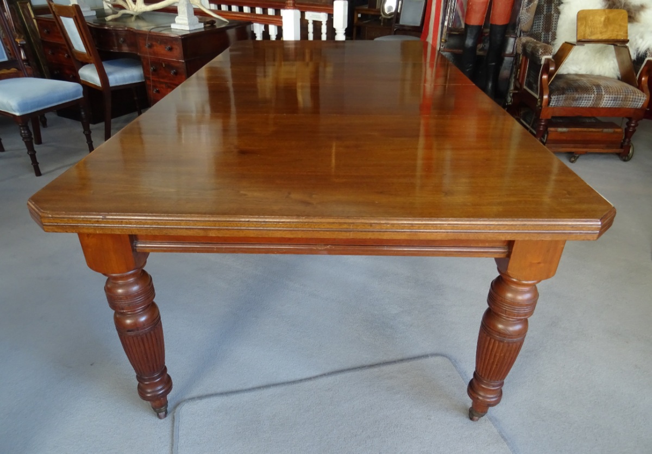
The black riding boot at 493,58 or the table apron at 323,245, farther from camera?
The black riding boot

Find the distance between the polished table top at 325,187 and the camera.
Around 1.421 meters

